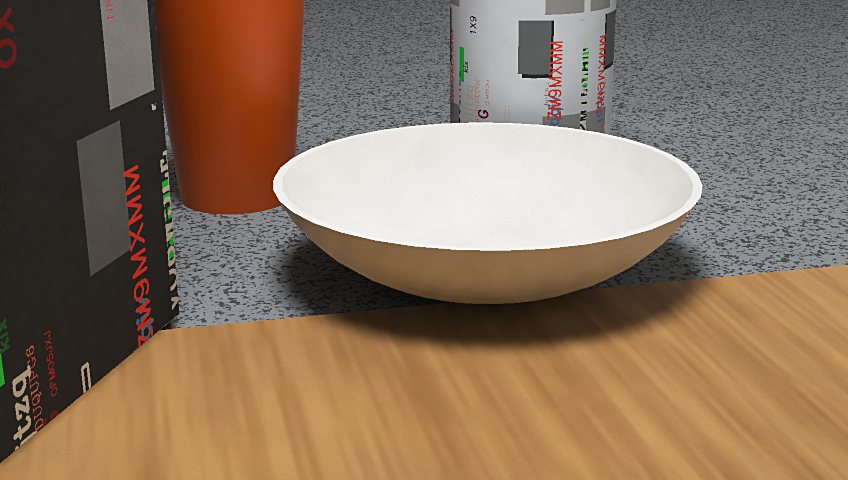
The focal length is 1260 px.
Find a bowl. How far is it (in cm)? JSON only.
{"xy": [487, 207], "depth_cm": 48.3}
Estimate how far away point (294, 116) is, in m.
0.511
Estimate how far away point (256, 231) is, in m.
0.488
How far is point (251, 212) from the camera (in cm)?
50.9
